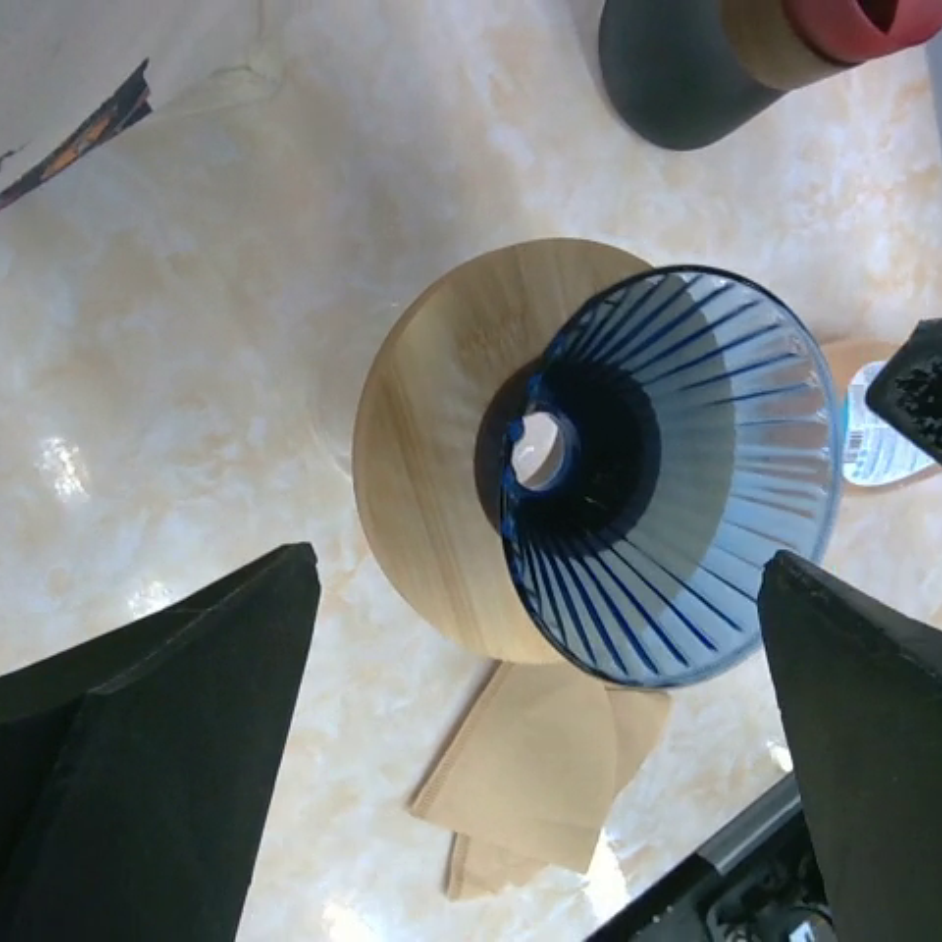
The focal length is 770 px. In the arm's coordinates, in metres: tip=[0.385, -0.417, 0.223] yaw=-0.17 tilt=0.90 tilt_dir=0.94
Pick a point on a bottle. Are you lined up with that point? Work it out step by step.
Bottle: pixel (689, 67)
Spot straight below the gripper: (428, 529)
Offset right in the image ~ 0.152 m
Offset up in the image ~ 0.175 m
Image right, in the arm's axes = (cos(yaw), sin(yaw)) = (cos(-0.17), sin(-0.17)) = (0.986, -0.169)
Image up, in the arm's axes = (-sin(yaw), cos(yaw)) = (0.169, 0.986)
Move = offset right * image right + offset up * image up = 0.152 * (0.986, -0.169) + 0.175 * (0.169, 0.986) = (0.179, 0.147) m
Target = tip + move = (0.385, -0.417) + (0.179, 0.147) = (0.564, -0.270) m
Distance to move = sqrt(0.179**2 + 0.147**2) = 0.232 m
Lined up (within 0.02 m)? 0.232 >= 0.02, so no
